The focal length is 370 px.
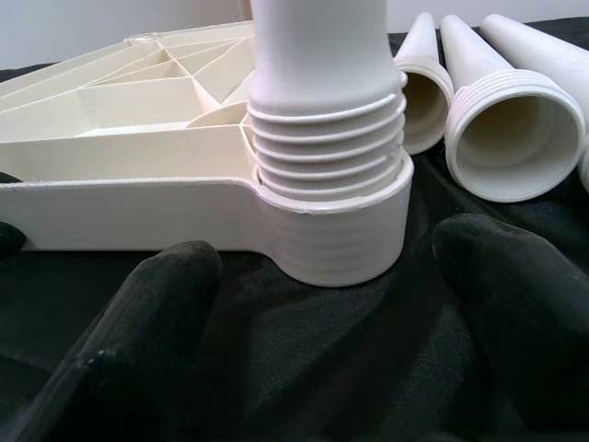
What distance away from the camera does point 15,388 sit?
10.8cm

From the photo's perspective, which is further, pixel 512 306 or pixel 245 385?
pixel 245 385

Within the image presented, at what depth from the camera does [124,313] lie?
0.207ft

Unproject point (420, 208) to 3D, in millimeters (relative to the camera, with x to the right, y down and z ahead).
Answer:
(57, -4, 169)

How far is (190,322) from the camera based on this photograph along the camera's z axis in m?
0.077

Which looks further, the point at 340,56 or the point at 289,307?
the point at 289,307

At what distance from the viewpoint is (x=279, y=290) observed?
0.132m

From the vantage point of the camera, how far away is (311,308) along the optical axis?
12.3 cm

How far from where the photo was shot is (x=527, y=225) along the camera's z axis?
14.7cm

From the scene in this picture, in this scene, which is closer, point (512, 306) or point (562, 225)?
point (512, 306)

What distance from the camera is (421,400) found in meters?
0.092

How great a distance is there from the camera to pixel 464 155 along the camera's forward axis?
0.169m

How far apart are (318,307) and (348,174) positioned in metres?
0.047

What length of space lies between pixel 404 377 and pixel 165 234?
3.91 inches

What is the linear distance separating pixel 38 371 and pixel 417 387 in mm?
112

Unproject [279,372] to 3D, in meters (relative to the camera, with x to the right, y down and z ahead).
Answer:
(-0.005, 0.044, 0.104)

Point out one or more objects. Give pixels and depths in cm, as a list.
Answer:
- corner socket [335, 229]: 11.3 cm

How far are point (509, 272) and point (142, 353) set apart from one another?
0.067 metres
